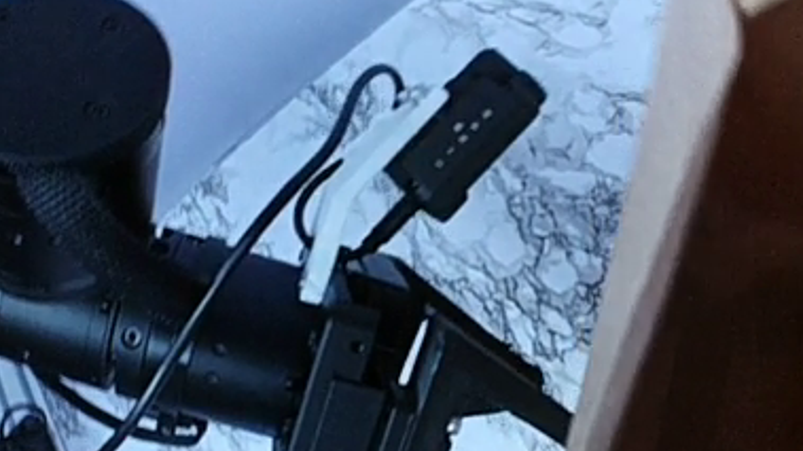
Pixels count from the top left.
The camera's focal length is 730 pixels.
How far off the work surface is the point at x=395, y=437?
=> Its height is 23.6 cm.
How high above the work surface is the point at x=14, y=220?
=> It's 32.6 cm up.
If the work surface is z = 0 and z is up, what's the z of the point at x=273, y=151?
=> It's 0.0 cm up.
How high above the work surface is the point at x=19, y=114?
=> Its height is 34.4 cm.
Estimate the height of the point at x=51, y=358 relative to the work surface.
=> Its height is 27.3 cm.
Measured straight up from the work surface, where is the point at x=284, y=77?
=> Its height is 0.0 cm.
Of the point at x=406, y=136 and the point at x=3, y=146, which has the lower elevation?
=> It's the point at x=406, y=136.
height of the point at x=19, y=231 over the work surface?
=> Its height is 32.2 cm.
